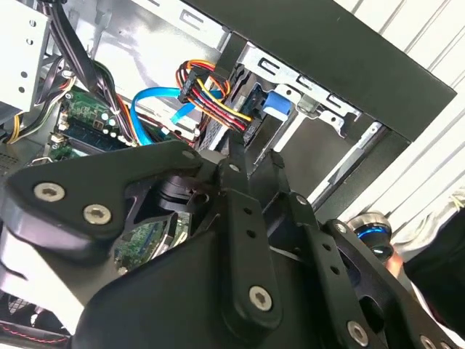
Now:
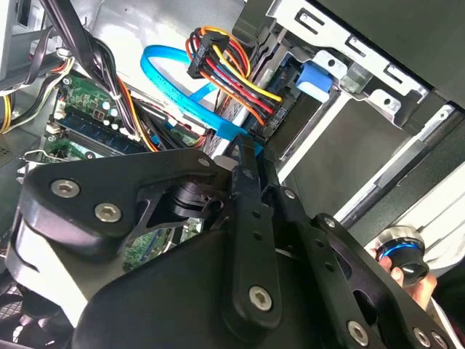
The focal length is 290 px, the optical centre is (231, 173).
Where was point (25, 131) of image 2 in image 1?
[30, 141]
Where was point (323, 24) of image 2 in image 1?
[279, 68]
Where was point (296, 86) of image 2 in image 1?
[263, 109]
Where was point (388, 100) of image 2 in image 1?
[334, 118]
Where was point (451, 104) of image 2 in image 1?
[378, 122]
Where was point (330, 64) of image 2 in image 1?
[287, 93]
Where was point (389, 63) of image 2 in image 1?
[329, 94]
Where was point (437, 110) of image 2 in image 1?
[368, 126]
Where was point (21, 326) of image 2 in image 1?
[36, 314]
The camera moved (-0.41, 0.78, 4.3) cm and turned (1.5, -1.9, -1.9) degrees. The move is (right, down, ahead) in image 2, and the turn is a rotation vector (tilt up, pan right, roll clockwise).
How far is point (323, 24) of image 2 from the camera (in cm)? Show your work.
Same point in image 1: (279, 68)
Lens distortion: small
Corrected for the turn = (279, 68) rotated by (-1.5, 1.9, 1.9) degrees = (292, 78)
Parallax in y = 78 - 24 = 54 px
Pixels from centre = 78 - 173 = -95 px
Depth = (focal length * move down - pixels from centre * move ahead) / parallax = (290 * 0.78 - (-95) * 4.3) / 54 = (226.2 - (-408.5)) / 54 = 634.7 / 54 = 11.8 cm
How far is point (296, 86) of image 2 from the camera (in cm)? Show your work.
Same point in image 1: (263, 109)
Lens distortion: small
Corrected for the turn = (263, 109) rotated by (-1.5, 1.9, 1.9) degrees = (275, 118)
Parallax in y = 118 - 86 = 32 px
Pixels from centre = 118 - 173 = -55 px
Depth = (focal length * move down - pixels from centre * move ahead) / parallax = (290 * 0.78 - (-55) * 4.3) / 32 = (226.2 - (-236.5)) / 32 = 462.7 / 32 = 14.5 cm
